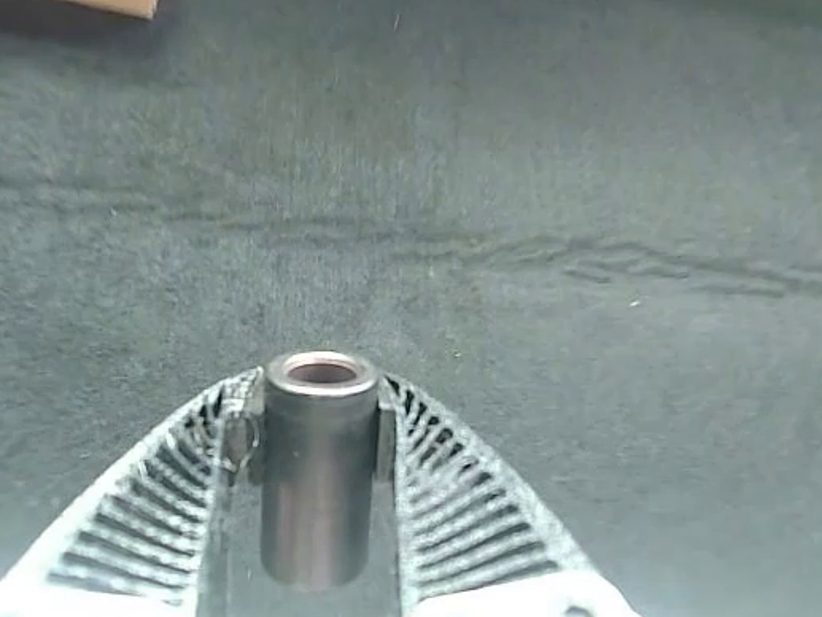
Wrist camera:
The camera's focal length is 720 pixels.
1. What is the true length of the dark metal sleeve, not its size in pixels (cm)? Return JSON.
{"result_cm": 4.0}
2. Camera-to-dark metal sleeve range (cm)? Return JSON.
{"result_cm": 11.5}
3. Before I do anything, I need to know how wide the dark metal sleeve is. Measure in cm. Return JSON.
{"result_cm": 1.9}
